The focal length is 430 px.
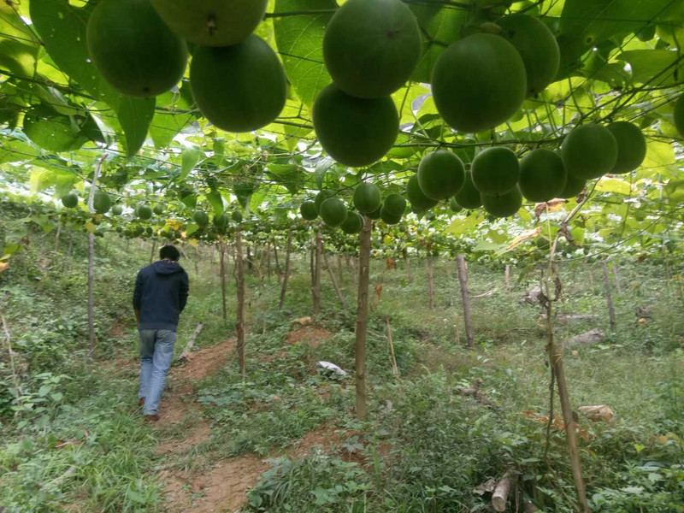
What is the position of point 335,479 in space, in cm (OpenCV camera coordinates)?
(-6, 203, 393)

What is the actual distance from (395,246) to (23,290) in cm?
904

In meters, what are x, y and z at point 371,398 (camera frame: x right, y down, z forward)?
(0.42, 2.04, 6.18)

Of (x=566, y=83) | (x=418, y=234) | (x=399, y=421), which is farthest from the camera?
(x=418, y=234)

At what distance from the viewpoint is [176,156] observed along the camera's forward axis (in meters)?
3.92

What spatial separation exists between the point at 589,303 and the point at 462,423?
13.8 meters

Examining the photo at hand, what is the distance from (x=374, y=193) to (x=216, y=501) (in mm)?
3329

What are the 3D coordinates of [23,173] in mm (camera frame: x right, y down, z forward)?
(-4570, -1184, 6188)

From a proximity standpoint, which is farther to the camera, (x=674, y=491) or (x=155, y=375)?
(x=155, y=375)

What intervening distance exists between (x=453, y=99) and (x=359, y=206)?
1.70 metres

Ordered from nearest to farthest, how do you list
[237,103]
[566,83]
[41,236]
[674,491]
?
[237,103] < [566,83] < [674,491] < [41,236]

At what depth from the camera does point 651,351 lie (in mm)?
10445

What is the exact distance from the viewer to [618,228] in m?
4.78

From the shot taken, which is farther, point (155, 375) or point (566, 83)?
point (155, 375)

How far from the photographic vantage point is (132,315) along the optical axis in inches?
456

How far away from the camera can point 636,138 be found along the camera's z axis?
1.38 m

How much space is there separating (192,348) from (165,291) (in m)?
4.33

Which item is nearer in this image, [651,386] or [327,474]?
[327,474]

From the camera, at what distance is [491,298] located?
17625 millimetres

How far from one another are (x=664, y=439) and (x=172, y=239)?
412 inches

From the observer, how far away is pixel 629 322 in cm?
1292

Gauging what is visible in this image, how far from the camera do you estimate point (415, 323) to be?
12.6m

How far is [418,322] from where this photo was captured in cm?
1289
